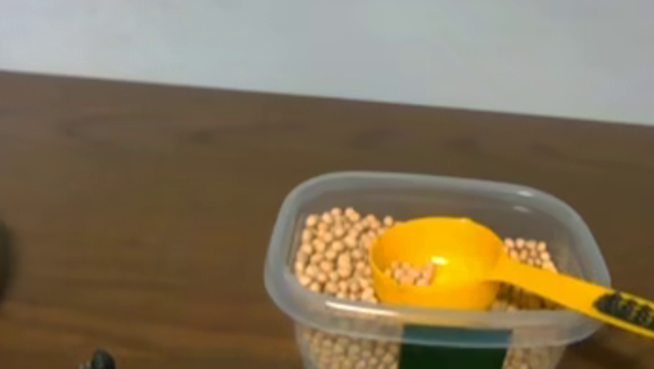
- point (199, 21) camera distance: 0.60 metres
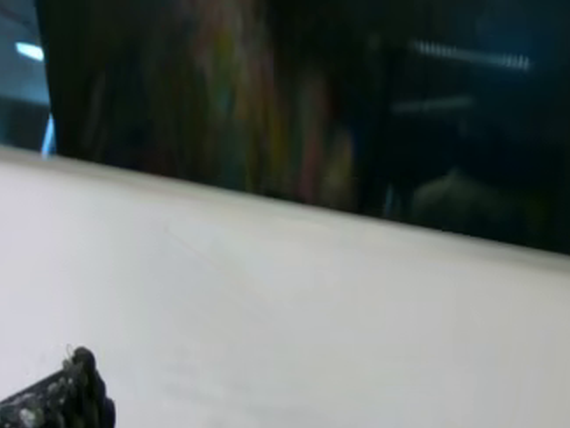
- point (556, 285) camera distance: 0.59 metres
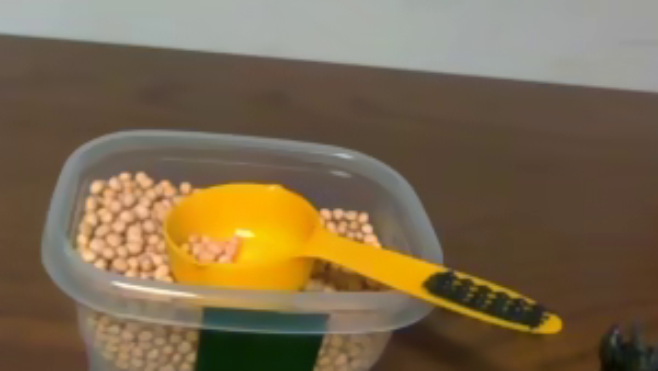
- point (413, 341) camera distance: 0.36 metres
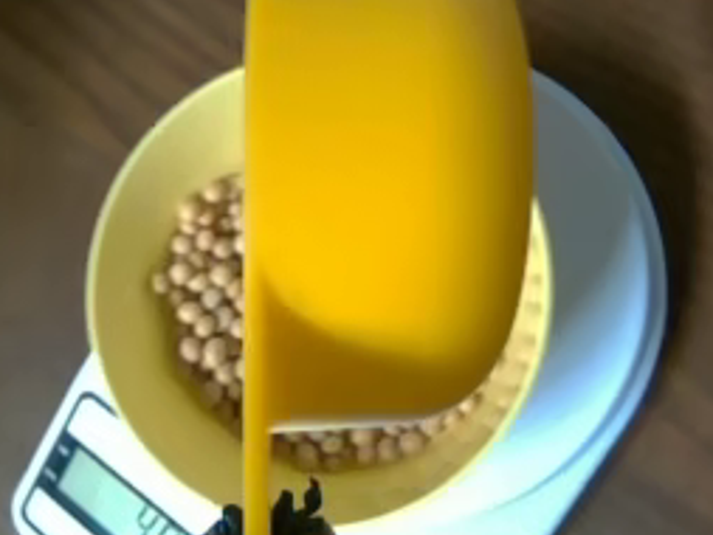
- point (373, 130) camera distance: 0.09 metres
